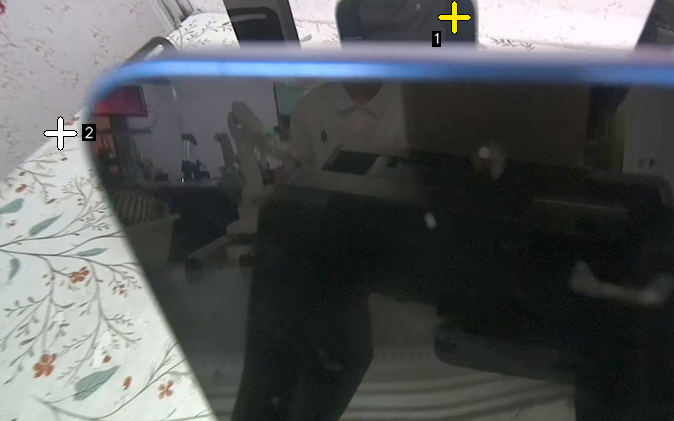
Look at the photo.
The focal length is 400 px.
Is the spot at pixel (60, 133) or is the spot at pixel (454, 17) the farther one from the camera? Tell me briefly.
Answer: The spot at pixel (60, 133) is the farther one.
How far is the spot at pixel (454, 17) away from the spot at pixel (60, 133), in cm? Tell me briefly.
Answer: roughly 52 centimetres
